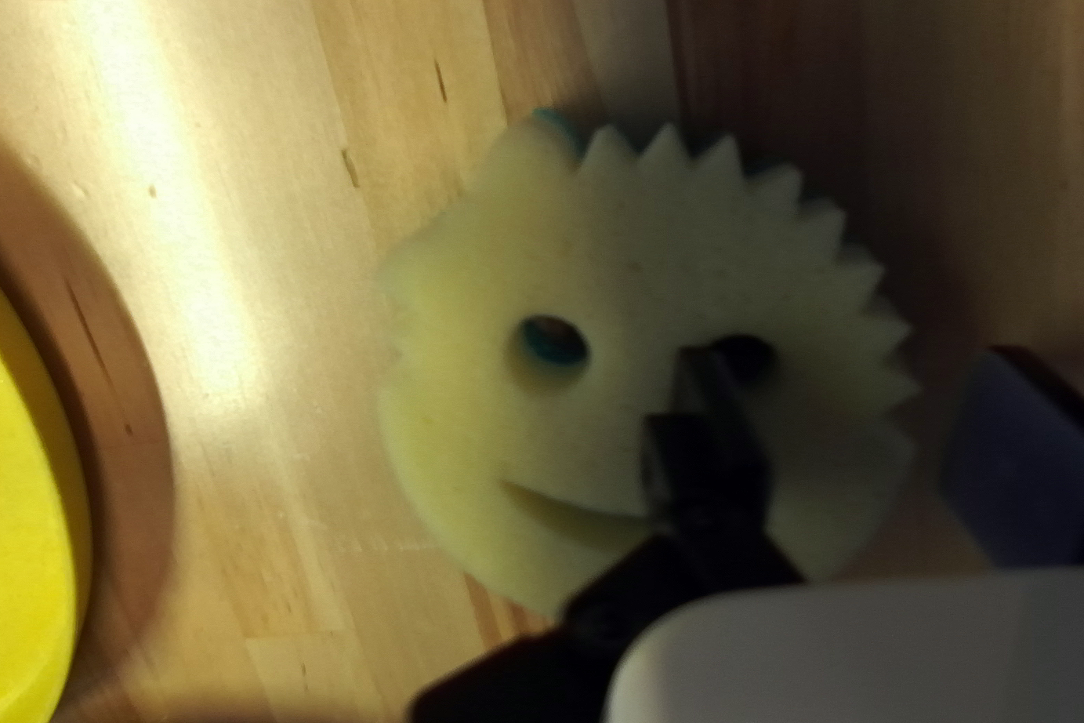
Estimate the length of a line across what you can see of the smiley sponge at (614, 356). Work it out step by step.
Physical size ≈ 9.3 cm
Edge pixels: (385, 387), (899, 318)
Size in the image = sqrt((899 - 385)^2 + (387 - 318)^2) = 519 px
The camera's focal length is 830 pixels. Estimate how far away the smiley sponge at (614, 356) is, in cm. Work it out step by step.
Distance = focal length * physical size / size in the image = 830 * 9.3 / 519 = 14.9 cm
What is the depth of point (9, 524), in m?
0.23
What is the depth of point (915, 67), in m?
0.16
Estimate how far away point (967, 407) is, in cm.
14.6
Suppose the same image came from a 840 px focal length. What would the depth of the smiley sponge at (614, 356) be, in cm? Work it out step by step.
Distance = focal length * physical size / size in the image = 840 * 9.3 / 519 = 15.1 cm
